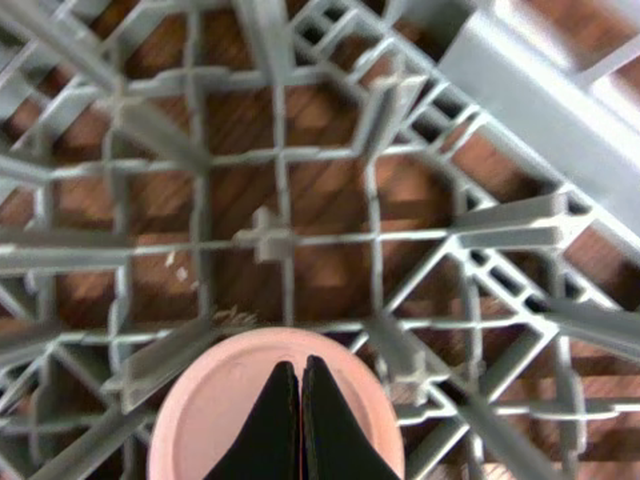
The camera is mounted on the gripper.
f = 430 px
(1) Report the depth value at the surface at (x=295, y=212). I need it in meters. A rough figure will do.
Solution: approx. 0.20 m
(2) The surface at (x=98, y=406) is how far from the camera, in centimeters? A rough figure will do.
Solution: approx. 19 cm
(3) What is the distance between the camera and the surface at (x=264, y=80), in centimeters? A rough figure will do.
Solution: approx. 19 cm
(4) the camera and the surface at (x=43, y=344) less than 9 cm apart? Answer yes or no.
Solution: no
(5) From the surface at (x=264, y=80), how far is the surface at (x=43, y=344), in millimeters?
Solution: approx. 152 mm
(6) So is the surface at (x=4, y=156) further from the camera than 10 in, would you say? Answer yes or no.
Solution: no
